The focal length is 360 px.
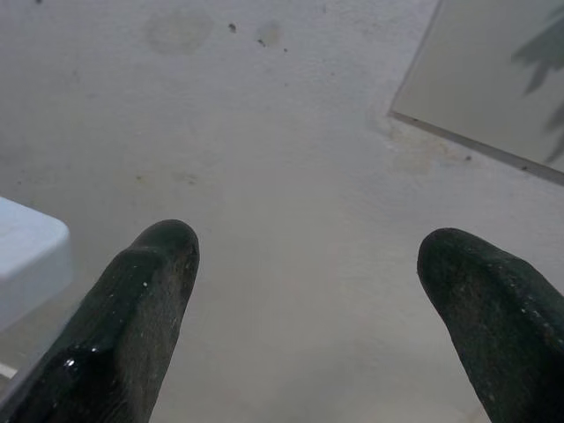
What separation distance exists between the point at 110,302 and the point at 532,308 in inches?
2.91

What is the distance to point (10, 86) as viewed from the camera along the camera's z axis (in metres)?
0.429

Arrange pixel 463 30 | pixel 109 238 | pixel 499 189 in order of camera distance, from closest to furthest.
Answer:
pixel 463 30 → pixel 499 189 → pixel 109 238

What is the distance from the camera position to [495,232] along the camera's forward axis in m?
0.371

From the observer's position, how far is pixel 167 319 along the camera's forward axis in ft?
0.258

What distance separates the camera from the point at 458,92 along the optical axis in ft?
1.068

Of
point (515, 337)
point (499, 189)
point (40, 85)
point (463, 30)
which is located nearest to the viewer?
point (515, 337)

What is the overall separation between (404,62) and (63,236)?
12.39 inches

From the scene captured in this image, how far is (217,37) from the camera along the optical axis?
35.4 centimetres

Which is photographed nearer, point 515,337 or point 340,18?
point 515,337

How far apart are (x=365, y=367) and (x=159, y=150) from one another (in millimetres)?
387

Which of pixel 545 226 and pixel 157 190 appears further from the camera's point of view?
pixel 157 190

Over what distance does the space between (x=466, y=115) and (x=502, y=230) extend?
128mm

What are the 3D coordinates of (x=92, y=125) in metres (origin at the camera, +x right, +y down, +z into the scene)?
(-0.235, -0.103, 0.426)

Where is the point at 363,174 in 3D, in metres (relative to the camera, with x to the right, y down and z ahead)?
(0.080, -0.039, 0.378)

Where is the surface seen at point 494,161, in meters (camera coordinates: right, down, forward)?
(0.199, -0.048, 0.343)

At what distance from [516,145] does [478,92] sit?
6.2 cm

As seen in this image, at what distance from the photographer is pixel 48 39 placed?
394 mm

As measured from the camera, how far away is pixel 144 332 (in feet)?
0.215

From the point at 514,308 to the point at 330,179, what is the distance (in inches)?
12.88

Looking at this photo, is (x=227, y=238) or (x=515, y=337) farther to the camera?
(x=227, y=238)

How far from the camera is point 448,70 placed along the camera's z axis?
12.61 inches

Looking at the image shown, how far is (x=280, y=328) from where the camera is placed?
0.490 meters
